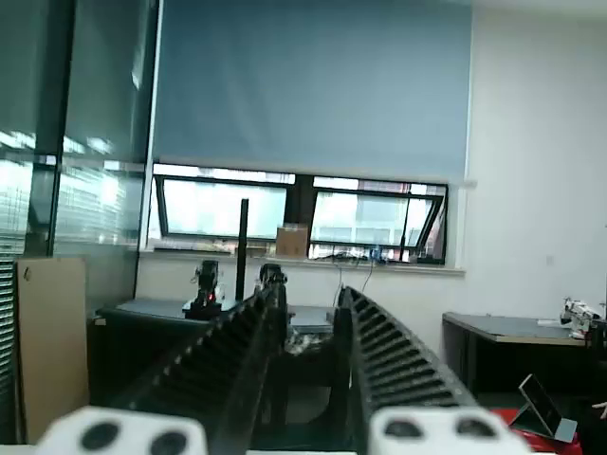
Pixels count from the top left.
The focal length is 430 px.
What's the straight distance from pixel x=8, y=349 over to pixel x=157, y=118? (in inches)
56.5 inches
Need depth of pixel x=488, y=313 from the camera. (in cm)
240.8 centimetres
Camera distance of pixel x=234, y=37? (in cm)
230.6 centimetres
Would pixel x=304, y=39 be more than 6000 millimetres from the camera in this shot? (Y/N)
N
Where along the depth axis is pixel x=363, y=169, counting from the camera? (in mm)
2354 millimetres
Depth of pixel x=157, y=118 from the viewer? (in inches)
89.5 inches
